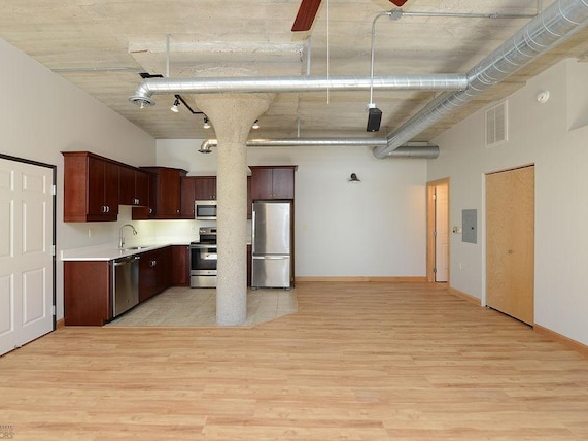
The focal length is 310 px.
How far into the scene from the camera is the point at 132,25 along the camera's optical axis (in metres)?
2.82

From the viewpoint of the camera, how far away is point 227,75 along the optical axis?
349cm

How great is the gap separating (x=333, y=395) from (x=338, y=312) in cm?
221

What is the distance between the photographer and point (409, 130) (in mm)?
4874

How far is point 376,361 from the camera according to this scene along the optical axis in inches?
122

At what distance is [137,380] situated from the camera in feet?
8.70

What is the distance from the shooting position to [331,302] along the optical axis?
5221mm

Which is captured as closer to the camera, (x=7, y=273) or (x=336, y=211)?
(x=7, y=273)

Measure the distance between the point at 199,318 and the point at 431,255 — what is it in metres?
5.12

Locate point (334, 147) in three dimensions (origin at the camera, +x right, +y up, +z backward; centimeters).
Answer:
(88, 161, -683)

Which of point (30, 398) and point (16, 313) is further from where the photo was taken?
point (16, 313)

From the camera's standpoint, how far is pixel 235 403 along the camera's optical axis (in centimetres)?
236

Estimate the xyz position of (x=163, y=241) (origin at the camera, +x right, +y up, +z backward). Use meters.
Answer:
(-2.87, -0.46, -6.57)

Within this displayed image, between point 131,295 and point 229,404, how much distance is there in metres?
2.94

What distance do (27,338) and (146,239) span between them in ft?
10.1

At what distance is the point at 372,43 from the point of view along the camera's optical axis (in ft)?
9.93

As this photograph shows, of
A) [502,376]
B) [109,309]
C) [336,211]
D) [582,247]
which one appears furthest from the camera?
[336,211]

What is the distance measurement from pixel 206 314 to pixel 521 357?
12.5ft

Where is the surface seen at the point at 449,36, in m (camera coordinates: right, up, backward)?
(1.55, 1.83, -3.11)

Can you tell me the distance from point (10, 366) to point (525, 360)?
510 cm

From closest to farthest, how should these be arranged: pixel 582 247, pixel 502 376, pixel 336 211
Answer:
pixel 502 376 → pixel 582 247 → pixel 336 211

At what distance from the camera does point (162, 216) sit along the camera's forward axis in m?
6.05

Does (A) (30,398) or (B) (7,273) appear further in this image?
(B) (7,273)
